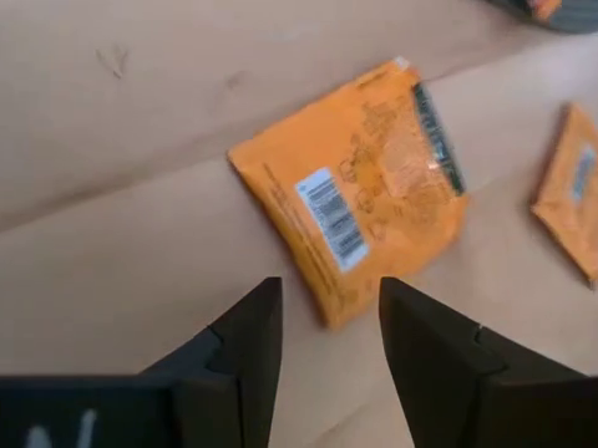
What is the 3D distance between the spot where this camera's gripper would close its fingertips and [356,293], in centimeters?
2.5

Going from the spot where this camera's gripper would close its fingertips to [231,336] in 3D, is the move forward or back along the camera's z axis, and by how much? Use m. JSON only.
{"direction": "back", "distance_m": 0.039}

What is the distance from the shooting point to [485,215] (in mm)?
178

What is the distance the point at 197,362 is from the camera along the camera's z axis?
6.2 cm

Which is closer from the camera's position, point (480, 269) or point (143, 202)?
point (143, 202)

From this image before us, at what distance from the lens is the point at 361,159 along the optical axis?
13.5cm

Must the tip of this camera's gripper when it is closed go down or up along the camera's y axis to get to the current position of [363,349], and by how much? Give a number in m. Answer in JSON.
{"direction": "down", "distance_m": 0.025}

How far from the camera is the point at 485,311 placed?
18.0 cm

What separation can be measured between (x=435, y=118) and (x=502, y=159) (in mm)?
55

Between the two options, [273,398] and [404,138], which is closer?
[273,398]

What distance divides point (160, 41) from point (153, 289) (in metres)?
0.065

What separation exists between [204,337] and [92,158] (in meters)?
0.057

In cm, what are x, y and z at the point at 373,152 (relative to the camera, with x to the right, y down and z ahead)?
(2.5, -2.4, 13.7)

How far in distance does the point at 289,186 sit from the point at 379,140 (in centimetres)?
3.9

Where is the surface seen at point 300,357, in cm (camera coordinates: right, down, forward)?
(0.1, 4.4, 13.1)

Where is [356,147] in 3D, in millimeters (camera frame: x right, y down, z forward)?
(19, -25, 134)

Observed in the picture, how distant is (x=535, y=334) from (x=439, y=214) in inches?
4.05

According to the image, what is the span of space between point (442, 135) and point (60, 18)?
125 mm

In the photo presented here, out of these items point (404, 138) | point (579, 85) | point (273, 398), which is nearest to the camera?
point (273, 398)

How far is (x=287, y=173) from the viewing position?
0.121 m

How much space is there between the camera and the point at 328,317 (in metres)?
0.129

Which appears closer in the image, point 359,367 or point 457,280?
point 359,367

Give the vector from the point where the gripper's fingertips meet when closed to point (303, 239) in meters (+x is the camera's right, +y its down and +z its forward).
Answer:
(-0.008, -0.015, 0.012)

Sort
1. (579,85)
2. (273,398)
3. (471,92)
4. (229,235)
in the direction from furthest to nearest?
(579,85) → (471,92) → (229,235) → (273,398)

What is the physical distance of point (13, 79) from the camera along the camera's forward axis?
90mm

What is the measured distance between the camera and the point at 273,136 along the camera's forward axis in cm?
12.0

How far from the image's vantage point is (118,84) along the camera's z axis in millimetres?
101
